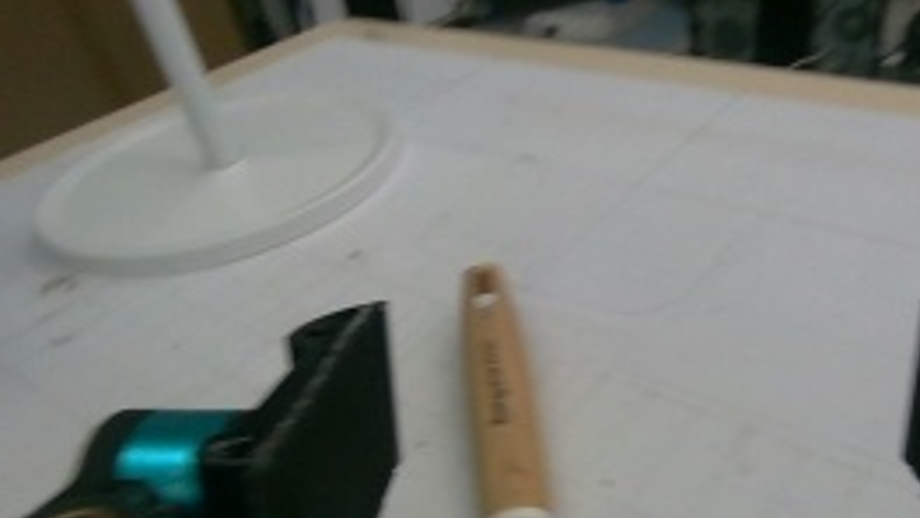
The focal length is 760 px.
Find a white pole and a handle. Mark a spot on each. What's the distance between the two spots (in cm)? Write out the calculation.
White pole: pixel (155, 15), depth ≈ 39.9 cm
Handle: pixel (505, 407), depth ≈ 24.9 cm
Offset across the image ≈ 27.4 cm
Depth offset = 39.9 - 24.9 = 15.0 cm
Distance = √(offset across the image² + depth offset²) = √(27.4² + 15.0²) = 31.2 cm
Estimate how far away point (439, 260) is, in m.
0.36
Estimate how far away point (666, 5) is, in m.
2.89
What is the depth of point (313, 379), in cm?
8.0
